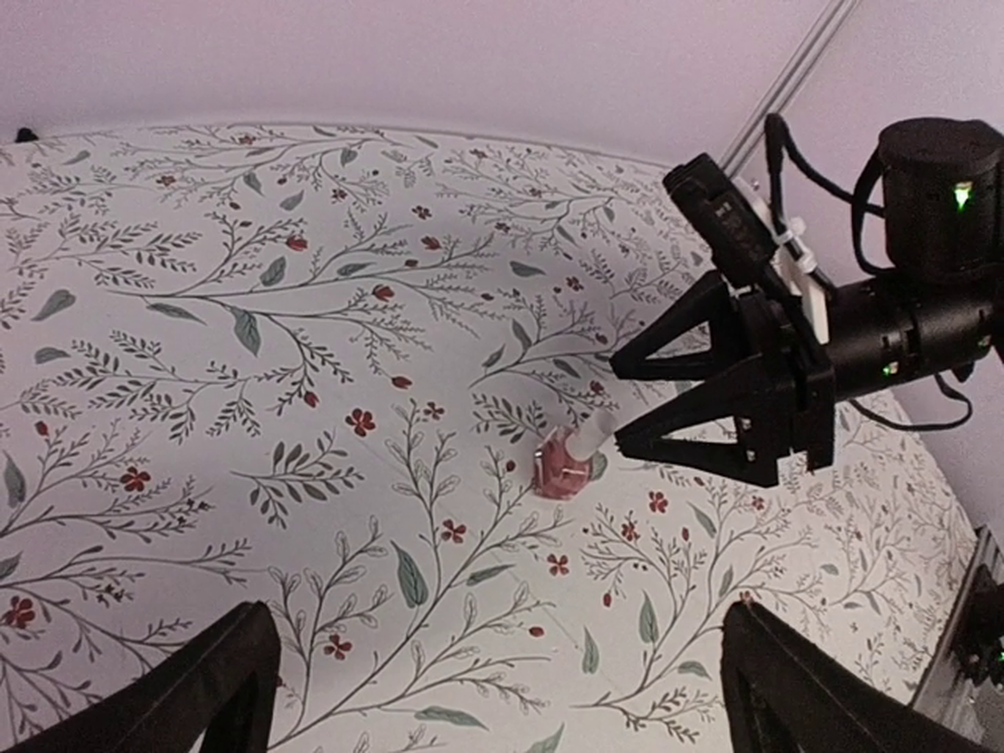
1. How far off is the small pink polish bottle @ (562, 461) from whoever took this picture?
Maybe 29.1 cm.
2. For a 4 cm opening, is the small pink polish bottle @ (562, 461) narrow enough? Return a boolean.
True
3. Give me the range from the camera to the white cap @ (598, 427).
About 28.4 cm.
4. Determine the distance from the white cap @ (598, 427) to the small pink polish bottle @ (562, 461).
They're about 2.8 cm apart.
